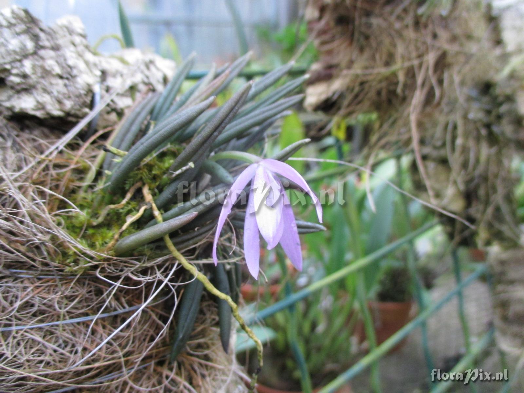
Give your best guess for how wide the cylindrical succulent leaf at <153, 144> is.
0.3 centimeters
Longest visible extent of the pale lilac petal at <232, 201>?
2.1 centimeters
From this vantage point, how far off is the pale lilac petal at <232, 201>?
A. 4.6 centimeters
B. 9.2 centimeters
B. 9.2 centimeters
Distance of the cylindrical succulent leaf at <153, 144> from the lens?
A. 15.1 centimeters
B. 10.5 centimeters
B. 10.5 centimeters
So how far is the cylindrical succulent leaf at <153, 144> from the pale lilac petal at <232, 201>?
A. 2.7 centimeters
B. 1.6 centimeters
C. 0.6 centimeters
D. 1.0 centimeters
A. 2.7 centimeters
